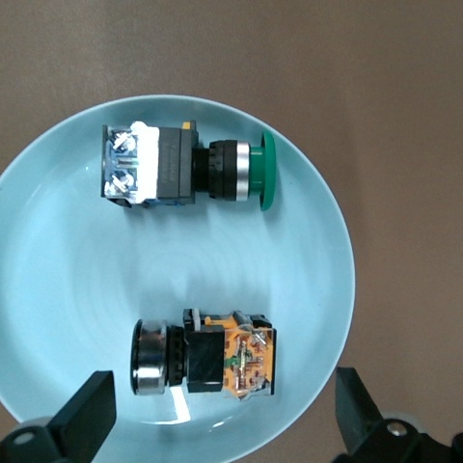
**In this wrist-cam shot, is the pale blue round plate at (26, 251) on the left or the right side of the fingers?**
Left, that's it.

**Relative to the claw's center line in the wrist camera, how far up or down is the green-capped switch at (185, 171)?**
91 millimeters up.

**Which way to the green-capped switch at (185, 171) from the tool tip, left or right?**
Looks like left.

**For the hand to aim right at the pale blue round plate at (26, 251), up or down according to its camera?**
Go up to aim at the pale blue round plate at (26, 251).

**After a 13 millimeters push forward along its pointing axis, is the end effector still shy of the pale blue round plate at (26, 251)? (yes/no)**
Yes.

